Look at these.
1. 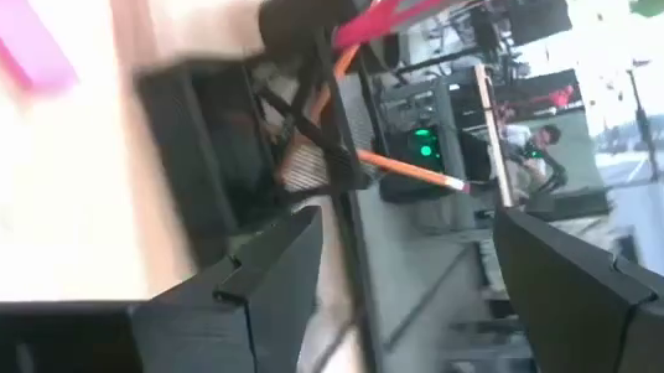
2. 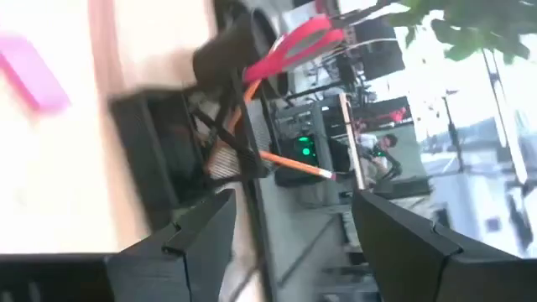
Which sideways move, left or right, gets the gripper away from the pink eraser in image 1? Right
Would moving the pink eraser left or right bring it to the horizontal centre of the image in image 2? Right
